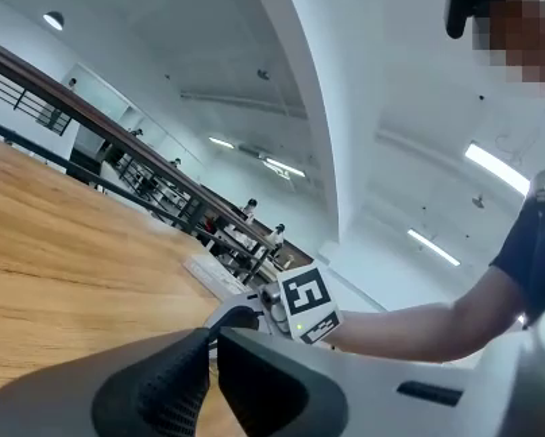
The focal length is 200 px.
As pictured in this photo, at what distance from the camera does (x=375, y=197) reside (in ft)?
16.010

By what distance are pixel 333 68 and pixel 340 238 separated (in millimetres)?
4150

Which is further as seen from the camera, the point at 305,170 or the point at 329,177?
the point at 305,170

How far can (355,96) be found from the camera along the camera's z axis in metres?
2.029

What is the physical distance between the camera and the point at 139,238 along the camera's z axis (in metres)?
0.459

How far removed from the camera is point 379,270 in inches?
198.47

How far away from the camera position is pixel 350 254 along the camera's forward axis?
532.3 centimetres

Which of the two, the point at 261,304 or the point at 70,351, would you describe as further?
the point at 261,304

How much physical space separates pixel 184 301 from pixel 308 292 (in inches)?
10.03

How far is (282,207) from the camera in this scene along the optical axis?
585.7 cm

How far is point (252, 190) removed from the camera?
19.457ft

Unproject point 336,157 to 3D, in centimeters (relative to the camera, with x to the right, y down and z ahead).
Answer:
(72.4, -67.4, 230.3)

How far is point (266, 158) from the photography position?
5.425 m

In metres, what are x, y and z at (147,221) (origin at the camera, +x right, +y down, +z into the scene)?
(-0.434, 0.008, 0.626)

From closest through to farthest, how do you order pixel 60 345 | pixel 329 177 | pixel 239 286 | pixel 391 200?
pixel 60 345 < pixel 239 286 < pixel 329 177 < pixel 391 200

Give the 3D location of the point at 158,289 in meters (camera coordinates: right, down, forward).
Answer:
(-0.207, 0.135, 0.325)

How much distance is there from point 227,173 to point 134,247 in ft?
19.348

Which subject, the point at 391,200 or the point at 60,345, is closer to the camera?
the point at 60,345

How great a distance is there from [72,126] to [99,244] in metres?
6.064

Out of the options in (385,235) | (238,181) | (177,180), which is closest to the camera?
(177,180)

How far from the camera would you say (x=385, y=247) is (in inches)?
204.05

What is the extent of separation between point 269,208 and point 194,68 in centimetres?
407.8

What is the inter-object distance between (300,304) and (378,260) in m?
5.627
